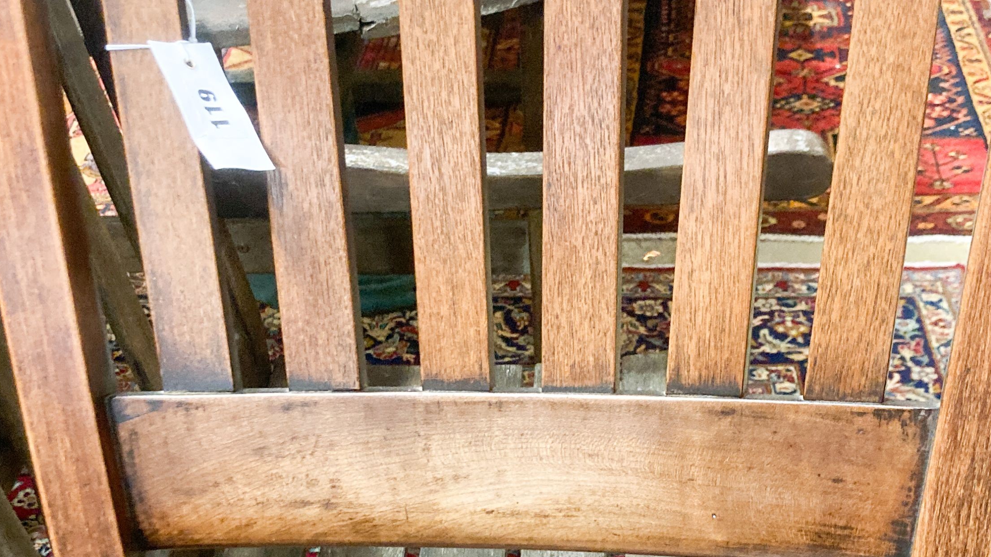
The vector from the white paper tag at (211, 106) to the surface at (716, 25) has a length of 8.9 inches.
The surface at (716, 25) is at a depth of 32.4 inches.
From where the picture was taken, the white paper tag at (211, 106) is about 33.2 inches away.
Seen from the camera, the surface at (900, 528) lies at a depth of 34.8 inches.
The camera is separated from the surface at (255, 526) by 36.1 inches.
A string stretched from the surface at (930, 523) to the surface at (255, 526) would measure 12.6 inches.
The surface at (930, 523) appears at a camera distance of 33.7 inches.
